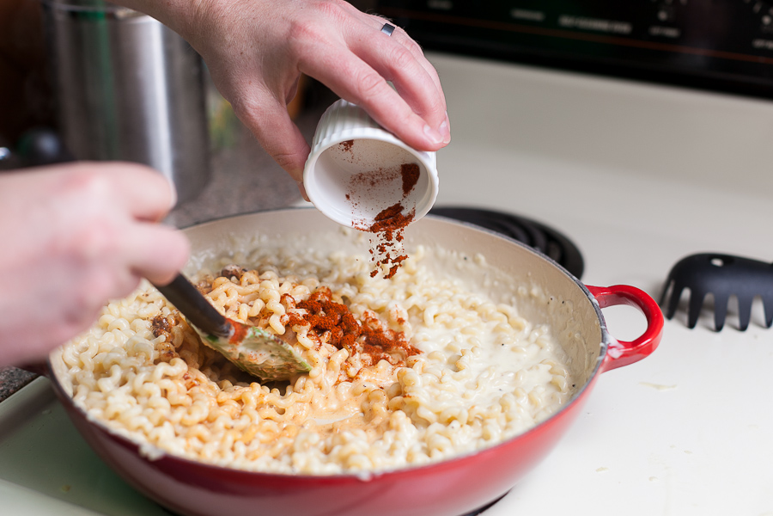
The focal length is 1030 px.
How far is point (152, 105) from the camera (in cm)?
77.3
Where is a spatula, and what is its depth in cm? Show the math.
Location: (234, 336)
Endpoints: (155, 286), (295, 374)
Apparent span = sqrt((295 - 155)^2 + (374 - 286)^2) = 165 px
True span ≈ 8.9 cm
Distance = focal length * true span / apparent span = 1030 * 8.9 / 165 = 55.6 cm
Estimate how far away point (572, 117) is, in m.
0.855
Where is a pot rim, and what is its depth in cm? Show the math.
Location: (376, 473)
Endpoints: (88, 421), (608, 348)
Apparent span = sqrt((608 - 88)^2 + (421 - 348)^2) = 525 px
True span ≈ 24.0 cm
Distance = focal length * true span / apparent span = 1030 * 24.0 / 525 = 47.1 cm
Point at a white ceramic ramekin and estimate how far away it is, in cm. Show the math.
Location: (365, 168)
Endpoints: (312, 143), (432, 203)
Apparent span = sqrt((432 - 312)^2 + (203 - 143)^2) = 134 px
True span ≈ 7.7 cm
Distance = focal length * true span / apparent span = 1030 * 7.7 / 134 = 59.2 cm
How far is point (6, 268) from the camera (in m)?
0.420
